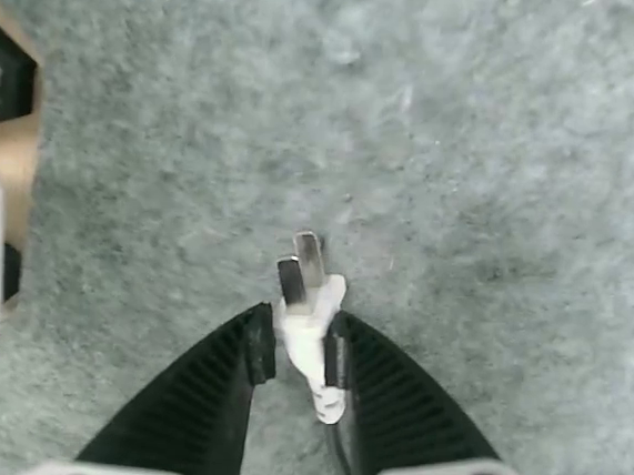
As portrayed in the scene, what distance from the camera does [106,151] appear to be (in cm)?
12.4

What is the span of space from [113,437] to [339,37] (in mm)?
89

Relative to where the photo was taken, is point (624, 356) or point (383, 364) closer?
point (383, 364)

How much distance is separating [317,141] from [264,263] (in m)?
0.04

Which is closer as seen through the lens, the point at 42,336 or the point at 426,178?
the point at 426,178

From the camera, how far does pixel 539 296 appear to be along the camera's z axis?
138 millimetres

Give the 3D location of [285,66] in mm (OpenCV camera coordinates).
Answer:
(-7, -39, 112)

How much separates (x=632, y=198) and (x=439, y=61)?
0.197ft

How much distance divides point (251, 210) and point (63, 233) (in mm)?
51

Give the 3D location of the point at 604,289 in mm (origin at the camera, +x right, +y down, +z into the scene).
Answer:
(78, 14, 136)

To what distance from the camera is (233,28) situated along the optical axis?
109 mm

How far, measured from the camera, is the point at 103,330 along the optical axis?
0.494ft

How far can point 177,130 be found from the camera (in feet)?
0.40

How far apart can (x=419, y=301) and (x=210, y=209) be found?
6.3cm

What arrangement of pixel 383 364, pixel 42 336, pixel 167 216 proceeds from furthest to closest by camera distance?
pixel 42 336
pixel 167 216
pixel 383 364

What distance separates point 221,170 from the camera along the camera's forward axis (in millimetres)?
125

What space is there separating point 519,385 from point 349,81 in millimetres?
106

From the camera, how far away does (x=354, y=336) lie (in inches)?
4.47

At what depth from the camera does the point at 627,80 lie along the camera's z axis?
0.362 ft

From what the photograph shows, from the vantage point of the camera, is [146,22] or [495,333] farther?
[495,333]

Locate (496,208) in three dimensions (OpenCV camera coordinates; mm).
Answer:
(46, -7, 126)

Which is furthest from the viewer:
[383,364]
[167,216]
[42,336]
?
[42,336]

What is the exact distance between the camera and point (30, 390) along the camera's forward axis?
6.44 inches
